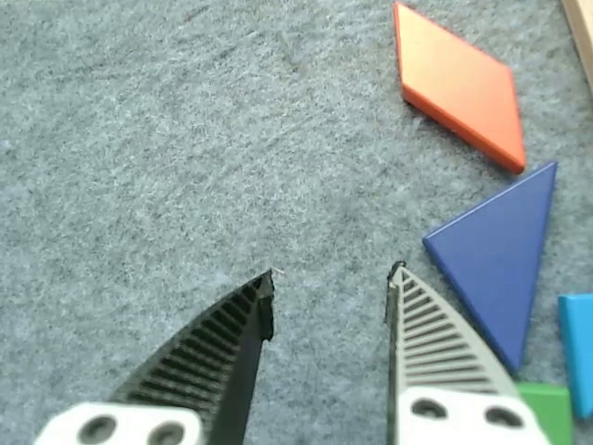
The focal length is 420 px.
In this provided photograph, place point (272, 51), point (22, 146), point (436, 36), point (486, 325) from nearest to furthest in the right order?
point (486, 325)
point (436, 36)
point (272, 51)
point (22, 146)

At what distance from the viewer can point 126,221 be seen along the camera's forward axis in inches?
6.78

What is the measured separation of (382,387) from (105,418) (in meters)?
0.091

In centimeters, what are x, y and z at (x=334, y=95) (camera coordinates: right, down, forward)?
(1.5, -4.8, 16.0)

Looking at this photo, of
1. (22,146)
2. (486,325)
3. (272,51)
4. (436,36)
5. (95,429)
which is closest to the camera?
(95,429)

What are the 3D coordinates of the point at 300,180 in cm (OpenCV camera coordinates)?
(0.2, -1.6, 15.7)

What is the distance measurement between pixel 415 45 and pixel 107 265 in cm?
14.4

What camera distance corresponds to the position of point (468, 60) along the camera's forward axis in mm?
141

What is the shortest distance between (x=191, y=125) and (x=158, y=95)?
0.022m

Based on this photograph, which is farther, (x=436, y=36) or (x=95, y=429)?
(x=436, y=36)

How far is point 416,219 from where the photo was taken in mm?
144

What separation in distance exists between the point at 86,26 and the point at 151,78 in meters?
0.049

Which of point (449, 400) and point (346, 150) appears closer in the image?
point (449, 400)

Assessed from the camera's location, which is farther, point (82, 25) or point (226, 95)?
point (82, 25)

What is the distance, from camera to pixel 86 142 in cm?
18.5

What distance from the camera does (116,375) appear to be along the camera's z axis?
0.526ft

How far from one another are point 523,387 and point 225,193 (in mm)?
118

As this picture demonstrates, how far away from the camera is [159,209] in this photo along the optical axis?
0.556ft

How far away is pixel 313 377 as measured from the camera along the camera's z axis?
0.142 m

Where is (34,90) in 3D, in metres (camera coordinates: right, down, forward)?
(-0.124, -0.062, 0.198)

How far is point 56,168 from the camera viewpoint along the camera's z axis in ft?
0.610

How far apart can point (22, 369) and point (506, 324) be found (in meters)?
0.181

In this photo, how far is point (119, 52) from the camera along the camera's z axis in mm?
190
